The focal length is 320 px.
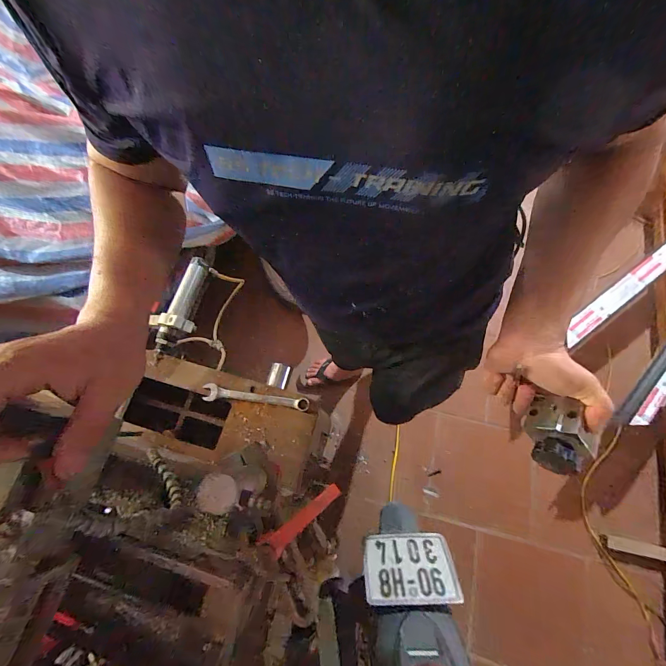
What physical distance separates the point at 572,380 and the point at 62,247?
134.5cm

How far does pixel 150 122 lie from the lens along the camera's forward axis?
0.239 m

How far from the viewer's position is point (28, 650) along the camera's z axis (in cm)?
25.8

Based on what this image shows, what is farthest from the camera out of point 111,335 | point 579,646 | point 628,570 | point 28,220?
point 628,570

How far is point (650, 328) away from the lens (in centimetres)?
146.2

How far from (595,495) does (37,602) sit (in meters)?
1.696

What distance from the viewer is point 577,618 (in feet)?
3.762

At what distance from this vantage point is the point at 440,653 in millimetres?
599

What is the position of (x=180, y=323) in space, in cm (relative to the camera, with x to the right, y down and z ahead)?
(-27.9, -1.8, 59.4)

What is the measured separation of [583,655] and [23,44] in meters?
3.051

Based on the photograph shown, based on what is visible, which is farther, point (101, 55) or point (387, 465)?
point (387, 465)

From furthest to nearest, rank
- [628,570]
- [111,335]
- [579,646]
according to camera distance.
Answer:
[628,570]
[579,646]
[111,335]

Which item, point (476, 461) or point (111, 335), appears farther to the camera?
point (476, 461)

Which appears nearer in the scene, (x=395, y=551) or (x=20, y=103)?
(x=395, y=551)

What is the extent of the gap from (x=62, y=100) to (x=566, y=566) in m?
2.502

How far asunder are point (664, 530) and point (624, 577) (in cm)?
23.5

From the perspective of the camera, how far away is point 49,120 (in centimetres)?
108.9

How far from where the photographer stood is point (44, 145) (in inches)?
40.24

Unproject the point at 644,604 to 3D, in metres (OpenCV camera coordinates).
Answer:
(1.148, 1.000, 1.197)

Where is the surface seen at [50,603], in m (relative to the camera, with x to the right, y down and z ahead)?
(-0.234, 0.224, 0.269)

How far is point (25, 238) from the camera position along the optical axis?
3.092ft

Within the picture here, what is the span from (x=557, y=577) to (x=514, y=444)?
1.592 feet

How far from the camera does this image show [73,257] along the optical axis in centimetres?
105.4
